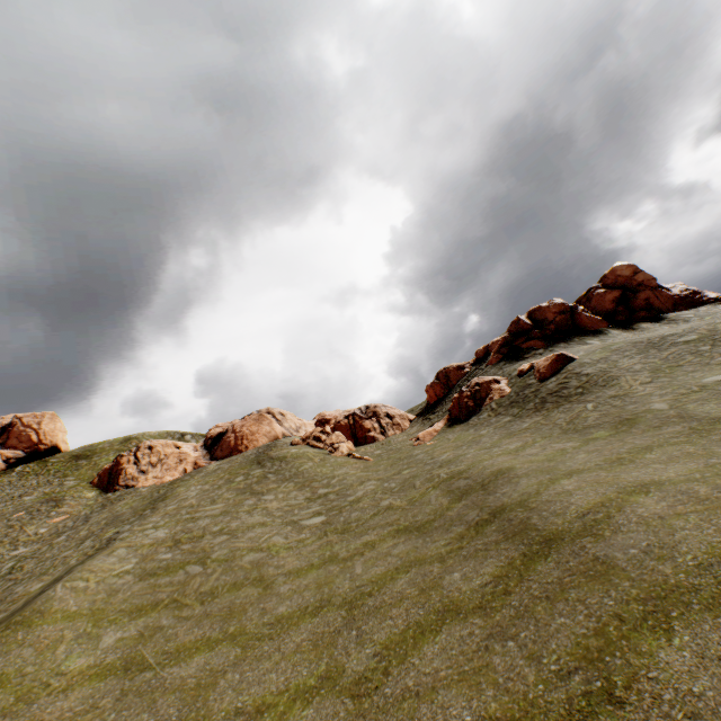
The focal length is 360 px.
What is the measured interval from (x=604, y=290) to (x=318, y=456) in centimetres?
3649

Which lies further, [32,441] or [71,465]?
[32,441]

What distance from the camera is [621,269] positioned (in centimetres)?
4016

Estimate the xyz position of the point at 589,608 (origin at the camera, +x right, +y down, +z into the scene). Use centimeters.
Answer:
(401, 435, 631)

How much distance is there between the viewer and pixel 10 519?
1433 inches

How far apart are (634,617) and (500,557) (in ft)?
12.6

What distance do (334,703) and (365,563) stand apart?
553 cm

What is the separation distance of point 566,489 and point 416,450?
19.0 meters

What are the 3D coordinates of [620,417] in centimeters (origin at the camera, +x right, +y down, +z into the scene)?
(1201, 263, 1667)

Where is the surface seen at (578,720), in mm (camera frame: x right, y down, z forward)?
(2927, 4832, 4840)

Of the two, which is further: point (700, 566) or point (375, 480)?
point (375, 480)

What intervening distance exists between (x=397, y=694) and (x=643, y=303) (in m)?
44.7

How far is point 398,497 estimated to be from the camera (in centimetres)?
1873

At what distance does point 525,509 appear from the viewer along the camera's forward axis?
35.9ft

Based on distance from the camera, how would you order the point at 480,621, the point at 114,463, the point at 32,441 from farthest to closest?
the point at 32,441 > the point at 114,463 > the point at 480,621

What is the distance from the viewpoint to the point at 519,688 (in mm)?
5699

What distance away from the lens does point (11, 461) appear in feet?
200

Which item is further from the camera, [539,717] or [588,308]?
[588,308]

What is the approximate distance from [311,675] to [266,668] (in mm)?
1482

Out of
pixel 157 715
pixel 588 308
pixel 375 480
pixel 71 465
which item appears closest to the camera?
pixel 157 715

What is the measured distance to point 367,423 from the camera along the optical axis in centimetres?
4384

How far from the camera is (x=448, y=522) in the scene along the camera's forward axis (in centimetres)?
1317

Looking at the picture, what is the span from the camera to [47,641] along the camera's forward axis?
1208 centimetres
